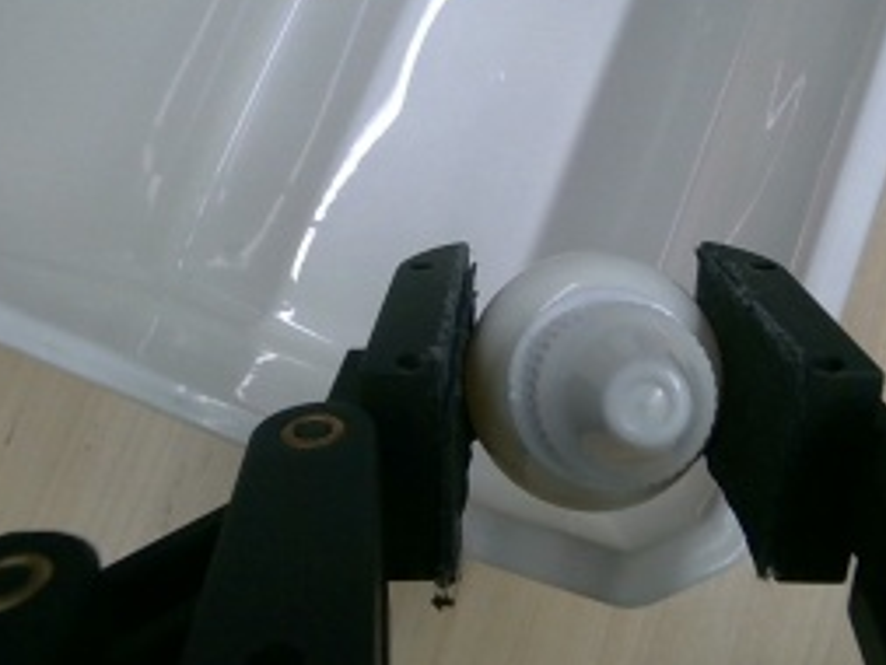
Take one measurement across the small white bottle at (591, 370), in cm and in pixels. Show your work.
Real size ≈ 3.0 cm
Edge pixels: (591, 253), (591, 509)
Size in pixels = 509 − 253 = 256 px
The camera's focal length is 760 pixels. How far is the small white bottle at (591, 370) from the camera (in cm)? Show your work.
Distance from the camera = focal length × real size ÷ size in pixels = 760 × 3.0 ÷ 256 = 8.9 cm
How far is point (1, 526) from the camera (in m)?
0.240
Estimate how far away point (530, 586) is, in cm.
23.3
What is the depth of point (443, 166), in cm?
25.8
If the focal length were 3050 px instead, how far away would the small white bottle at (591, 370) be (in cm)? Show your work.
Distance from the camera = focal length × real size ÷ size in pixels = 3050 × 3.0 ÷ 256 = 35.7 cm
